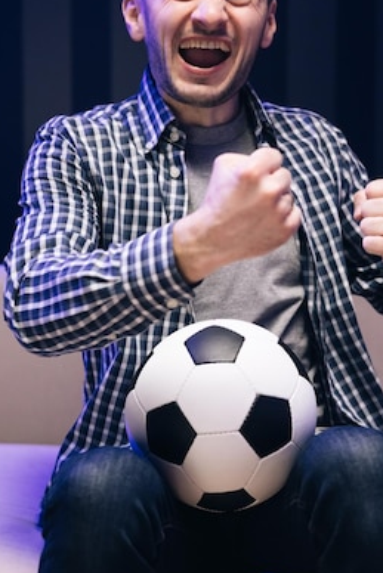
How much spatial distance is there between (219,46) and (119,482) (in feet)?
2.58

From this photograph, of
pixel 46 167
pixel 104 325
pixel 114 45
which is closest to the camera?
pixel 104 325

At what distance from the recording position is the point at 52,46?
2.96 metres

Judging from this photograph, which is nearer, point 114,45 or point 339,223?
point 339,223

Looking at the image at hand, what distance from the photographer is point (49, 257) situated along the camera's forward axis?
5.48 ft

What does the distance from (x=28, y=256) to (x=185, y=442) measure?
0.36 metres

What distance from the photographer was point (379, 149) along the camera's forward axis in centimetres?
297

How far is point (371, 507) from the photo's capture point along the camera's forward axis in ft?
4.90

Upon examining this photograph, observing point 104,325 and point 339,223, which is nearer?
point 104,325

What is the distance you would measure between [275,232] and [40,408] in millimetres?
1243

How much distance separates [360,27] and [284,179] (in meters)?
1.62

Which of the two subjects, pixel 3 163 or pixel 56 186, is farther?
pixel 3 163

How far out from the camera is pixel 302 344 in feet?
6.37

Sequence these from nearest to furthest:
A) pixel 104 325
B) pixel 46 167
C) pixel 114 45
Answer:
pixel 104 325, pixel 46 167, pixel 114 45

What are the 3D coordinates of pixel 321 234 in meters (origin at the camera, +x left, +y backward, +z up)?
(-0.22, -1.99, 0.09)

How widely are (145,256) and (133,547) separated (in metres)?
0.37

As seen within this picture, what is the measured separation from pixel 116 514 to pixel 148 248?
1.12 ft

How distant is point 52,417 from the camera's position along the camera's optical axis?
8.45 feet

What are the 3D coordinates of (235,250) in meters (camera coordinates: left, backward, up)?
(-0.06, -1.47, 0.05)

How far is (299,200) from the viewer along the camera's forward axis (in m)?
2.01

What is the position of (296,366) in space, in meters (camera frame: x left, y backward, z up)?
(-0.15, -1.67, -0.11)

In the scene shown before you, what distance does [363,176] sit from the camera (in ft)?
7.02

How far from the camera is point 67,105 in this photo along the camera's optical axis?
9.74 feet
